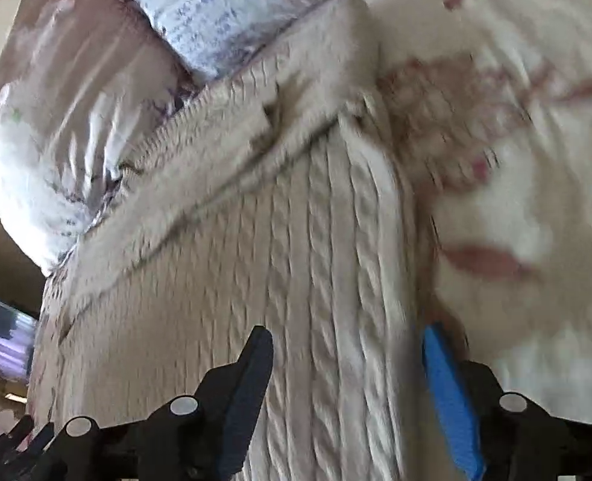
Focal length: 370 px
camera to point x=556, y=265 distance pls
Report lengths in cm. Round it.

around 10 cm

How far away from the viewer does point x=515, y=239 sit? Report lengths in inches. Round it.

around 4 in

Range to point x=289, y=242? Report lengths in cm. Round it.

around 18 cm

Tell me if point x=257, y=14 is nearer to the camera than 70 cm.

yep

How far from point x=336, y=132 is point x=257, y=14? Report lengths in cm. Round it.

around 25 cm

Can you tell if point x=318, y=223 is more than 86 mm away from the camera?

yep

